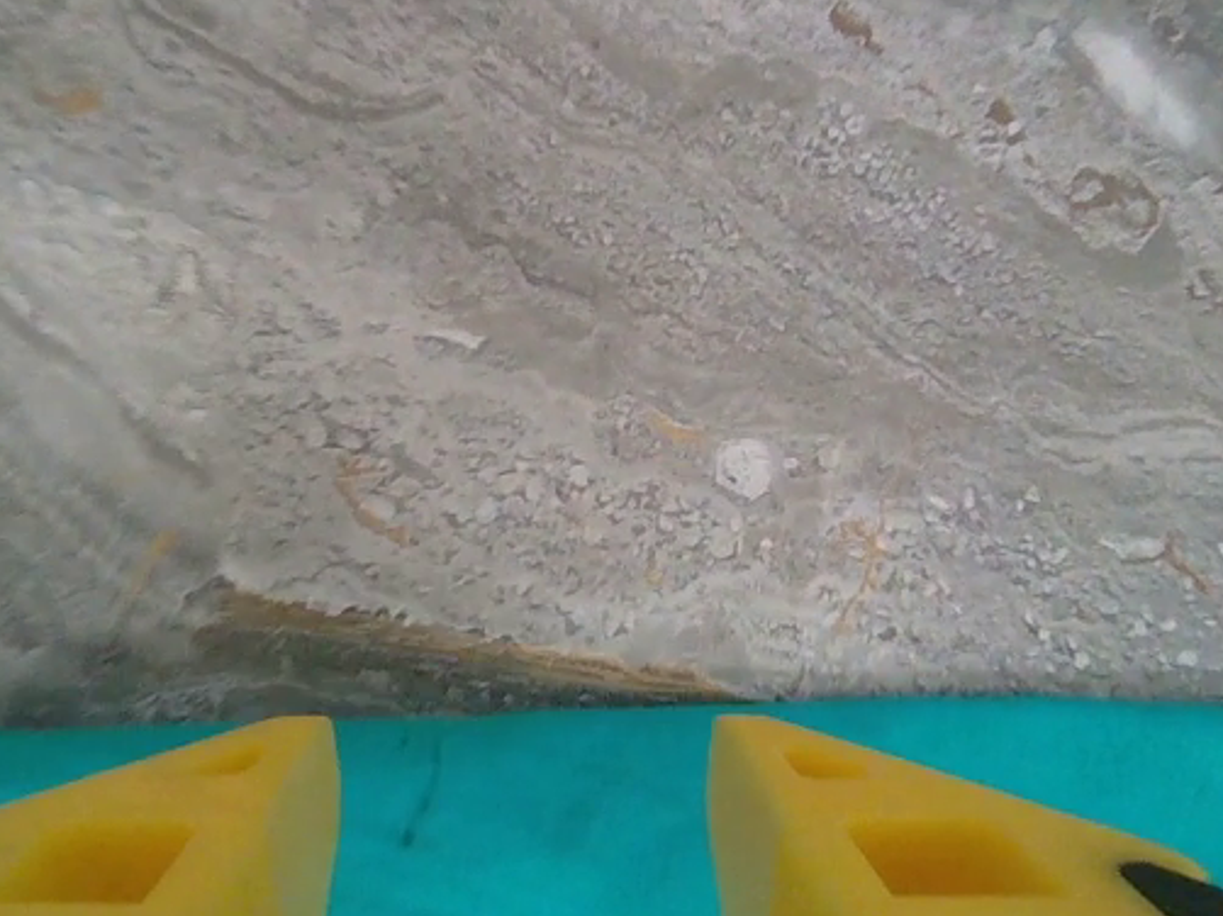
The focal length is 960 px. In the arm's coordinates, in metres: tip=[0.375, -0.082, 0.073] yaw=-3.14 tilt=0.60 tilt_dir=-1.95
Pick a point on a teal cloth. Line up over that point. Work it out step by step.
Teal cloth: at (522, 853)
Going straight down, the gripper lands at: (432, 677)
Error right in the image ≈ 0.013 m
Error up in the image ≈ -0.024 m
Image right, in the arm's axes = (cos(yaw), sin(yaw)) = (cos(-3.14), sin(-3.14)) = (-1.000, -0.002)
Image up, in the arm's axes = (-sin(yaw), cos(yaw)) = (0.002, -1.000)
Move = error right × image right + error up × image up = 0.013 × (-1.000, -0.002) + (-0.024) × (0.002, -1.000) = (-0.013, 0.024) m
Target = tip + move = (0.375, -0.082) + (-0.013, 0.024) = (0.362, -0.058) m
Distance to move = √((-0.013)² + 0.024²) = 0.027 m
Lined up to begin with (within 0.02 m)? 0.027 ≥ 0.02, so no
